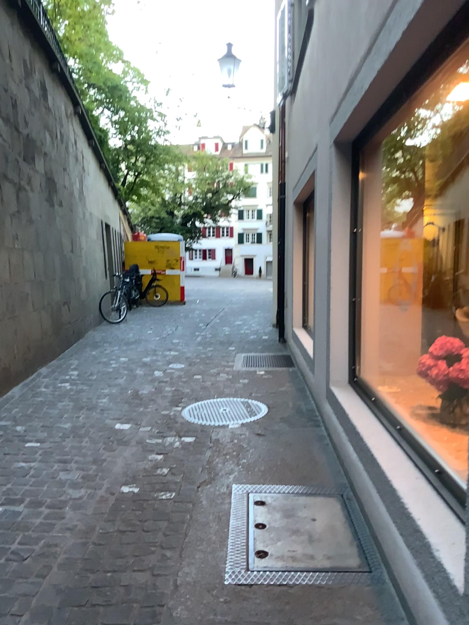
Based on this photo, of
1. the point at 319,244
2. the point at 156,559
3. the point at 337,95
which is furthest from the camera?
the point at 319,244

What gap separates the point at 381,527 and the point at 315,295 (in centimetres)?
246

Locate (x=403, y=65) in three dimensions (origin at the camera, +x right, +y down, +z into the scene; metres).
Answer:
(0.73, -1.03, 2.22)

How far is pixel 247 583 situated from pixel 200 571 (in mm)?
205

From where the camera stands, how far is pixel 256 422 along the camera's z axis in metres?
4.04

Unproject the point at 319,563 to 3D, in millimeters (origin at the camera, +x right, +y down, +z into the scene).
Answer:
(354, 1057, 2121)

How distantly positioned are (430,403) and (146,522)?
94.2 inches

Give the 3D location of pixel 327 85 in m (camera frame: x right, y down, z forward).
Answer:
(0.67, -1.57, 3.69)

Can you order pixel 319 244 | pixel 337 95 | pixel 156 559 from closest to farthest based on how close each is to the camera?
pixel 156 559, pixel 337 95, pixel 319 244

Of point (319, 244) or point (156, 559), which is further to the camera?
point (319, 244)

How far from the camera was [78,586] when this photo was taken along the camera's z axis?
6.70 ft

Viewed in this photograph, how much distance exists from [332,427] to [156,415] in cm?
149

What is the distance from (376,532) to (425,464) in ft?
1.16

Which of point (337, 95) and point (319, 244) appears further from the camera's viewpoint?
point (319, 244)

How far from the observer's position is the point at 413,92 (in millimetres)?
2359

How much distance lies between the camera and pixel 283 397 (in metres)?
4.73

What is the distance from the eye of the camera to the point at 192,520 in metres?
2.51

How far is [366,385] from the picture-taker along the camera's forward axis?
11.7 feet

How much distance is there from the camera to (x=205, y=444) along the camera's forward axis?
356cm

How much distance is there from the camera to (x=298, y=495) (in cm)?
274

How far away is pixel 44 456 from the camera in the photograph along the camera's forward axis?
332 centimetres

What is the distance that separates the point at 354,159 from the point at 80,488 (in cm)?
269
